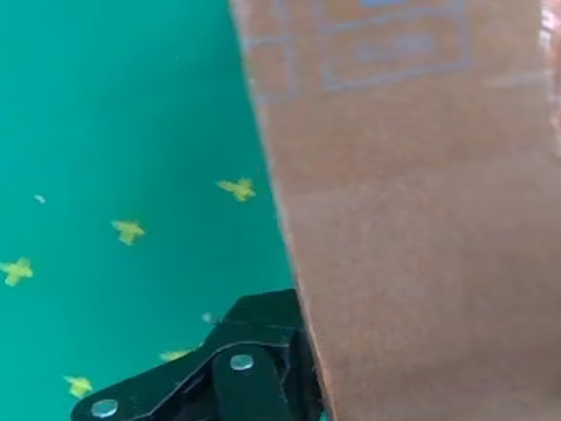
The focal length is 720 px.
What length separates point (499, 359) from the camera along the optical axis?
12.7 centimetres

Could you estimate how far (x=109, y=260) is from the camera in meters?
0.383

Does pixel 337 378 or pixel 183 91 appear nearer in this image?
pixel 337 378

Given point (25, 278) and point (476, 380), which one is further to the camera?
point (25, 278)

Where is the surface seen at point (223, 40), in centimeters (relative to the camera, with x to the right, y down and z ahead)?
(-2.4, -7.8, 34.3)

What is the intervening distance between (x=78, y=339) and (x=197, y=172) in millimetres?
114

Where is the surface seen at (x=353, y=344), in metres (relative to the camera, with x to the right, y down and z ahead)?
(0.014, 0.024, 0.129)

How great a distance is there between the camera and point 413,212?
0.123m

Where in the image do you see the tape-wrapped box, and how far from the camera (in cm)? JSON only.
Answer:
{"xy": [434, 246], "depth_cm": 12.4}

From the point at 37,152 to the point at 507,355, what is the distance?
28.5 cm

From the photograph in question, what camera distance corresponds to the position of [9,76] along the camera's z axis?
0.347 meters

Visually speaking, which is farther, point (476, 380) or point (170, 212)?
point (170, 212)

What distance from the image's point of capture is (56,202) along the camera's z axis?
14.58 inches

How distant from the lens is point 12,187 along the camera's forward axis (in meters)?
0.367

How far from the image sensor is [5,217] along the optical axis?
37.2cm

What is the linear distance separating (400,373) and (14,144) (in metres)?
0.278

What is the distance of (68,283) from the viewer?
38.7 centimetres

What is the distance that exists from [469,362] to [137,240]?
0.897 ft
